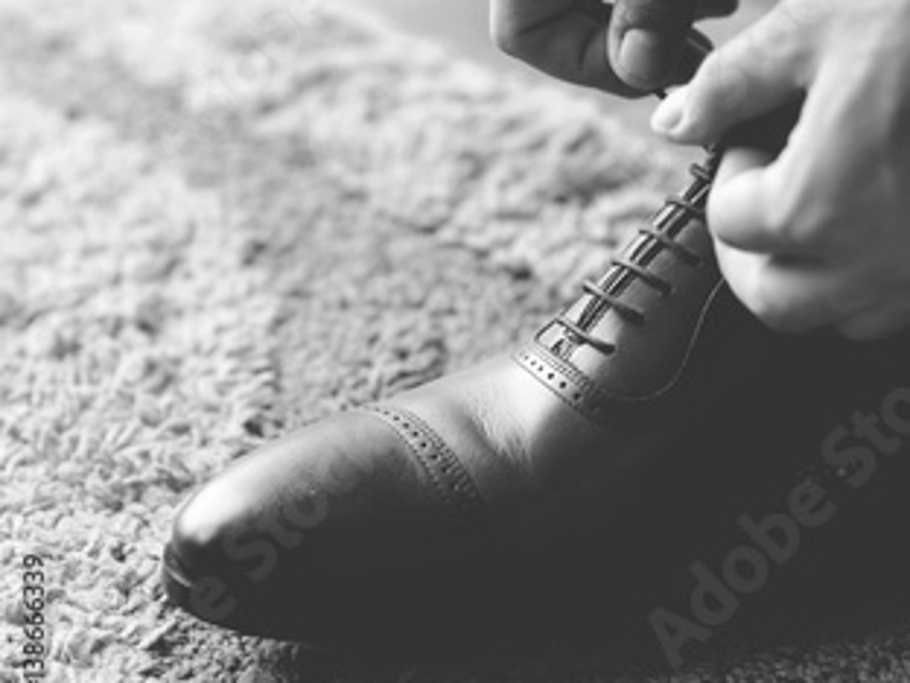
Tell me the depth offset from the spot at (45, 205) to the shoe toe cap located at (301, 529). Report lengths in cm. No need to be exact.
-26
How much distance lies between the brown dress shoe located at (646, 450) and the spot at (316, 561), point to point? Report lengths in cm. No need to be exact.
10
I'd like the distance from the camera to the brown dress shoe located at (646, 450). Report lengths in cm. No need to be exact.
82
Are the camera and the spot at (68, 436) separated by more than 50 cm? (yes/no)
yes
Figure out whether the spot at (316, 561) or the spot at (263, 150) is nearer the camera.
spot at (316, 561)
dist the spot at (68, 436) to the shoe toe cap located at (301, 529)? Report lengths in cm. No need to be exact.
14
